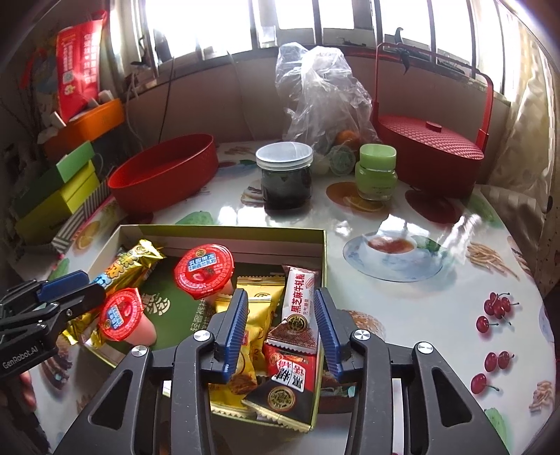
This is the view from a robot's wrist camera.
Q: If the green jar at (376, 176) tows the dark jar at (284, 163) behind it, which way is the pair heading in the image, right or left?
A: right
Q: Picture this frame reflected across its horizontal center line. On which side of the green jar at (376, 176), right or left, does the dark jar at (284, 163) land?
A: left
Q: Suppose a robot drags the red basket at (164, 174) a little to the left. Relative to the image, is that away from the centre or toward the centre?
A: away from the centre
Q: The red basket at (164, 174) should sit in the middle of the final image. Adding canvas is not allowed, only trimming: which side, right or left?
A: right
